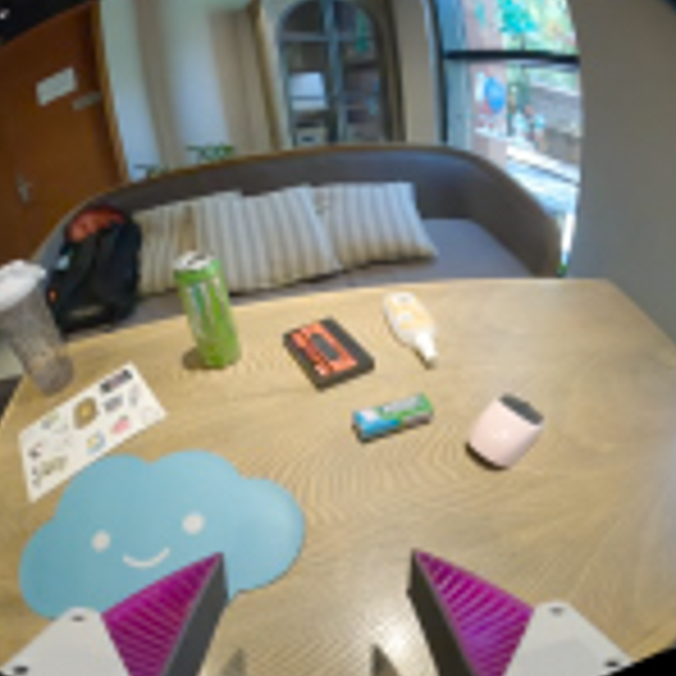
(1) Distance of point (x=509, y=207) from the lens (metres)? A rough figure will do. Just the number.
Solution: 1.26
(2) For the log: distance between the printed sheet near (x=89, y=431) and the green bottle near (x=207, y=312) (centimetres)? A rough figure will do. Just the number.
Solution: 22
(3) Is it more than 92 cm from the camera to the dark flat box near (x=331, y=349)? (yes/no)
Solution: No.
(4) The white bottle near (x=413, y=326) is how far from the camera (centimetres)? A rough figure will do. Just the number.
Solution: 54
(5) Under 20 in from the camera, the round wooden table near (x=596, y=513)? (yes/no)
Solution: Yes.
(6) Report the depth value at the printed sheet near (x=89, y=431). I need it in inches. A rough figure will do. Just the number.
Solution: 17
